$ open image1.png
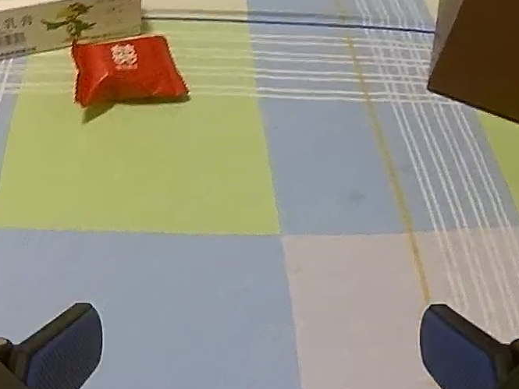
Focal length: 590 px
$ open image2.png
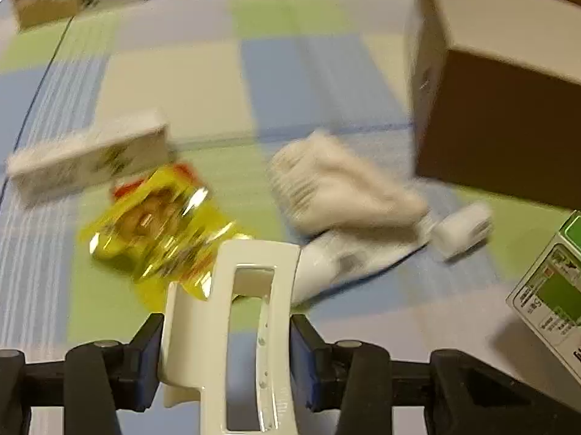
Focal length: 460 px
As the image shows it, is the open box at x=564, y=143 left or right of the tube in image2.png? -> Right.
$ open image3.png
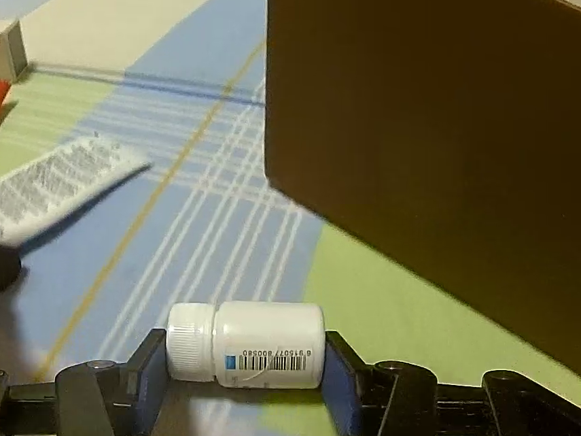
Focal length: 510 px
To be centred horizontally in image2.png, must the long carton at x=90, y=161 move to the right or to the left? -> Right.
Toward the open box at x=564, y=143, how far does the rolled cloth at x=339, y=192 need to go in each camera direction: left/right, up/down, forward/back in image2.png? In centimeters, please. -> 18.5 cm right, 4.0 cm up and 0.1 cm back.
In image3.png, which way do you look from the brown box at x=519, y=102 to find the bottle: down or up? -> Down.
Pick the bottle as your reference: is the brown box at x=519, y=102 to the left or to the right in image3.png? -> Right.
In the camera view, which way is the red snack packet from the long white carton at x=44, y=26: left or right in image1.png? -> Right.
